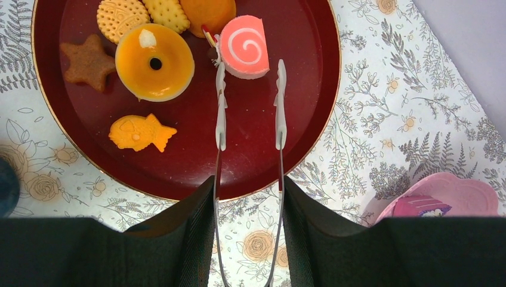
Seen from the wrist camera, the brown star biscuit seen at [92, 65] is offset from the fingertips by 0.15 meters left.
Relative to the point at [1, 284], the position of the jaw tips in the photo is higher.
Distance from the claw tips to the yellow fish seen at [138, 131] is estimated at 0.16 meters.
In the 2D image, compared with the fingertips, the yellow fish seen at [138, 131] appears higher.
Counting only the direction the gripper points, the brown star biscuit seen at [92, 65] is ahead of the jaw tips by 0.13 meters.
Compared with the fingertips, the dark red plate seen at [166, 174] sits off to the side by 0.09 meters left.
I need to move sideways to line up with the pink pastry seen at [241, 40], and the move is 0.01 meters left.
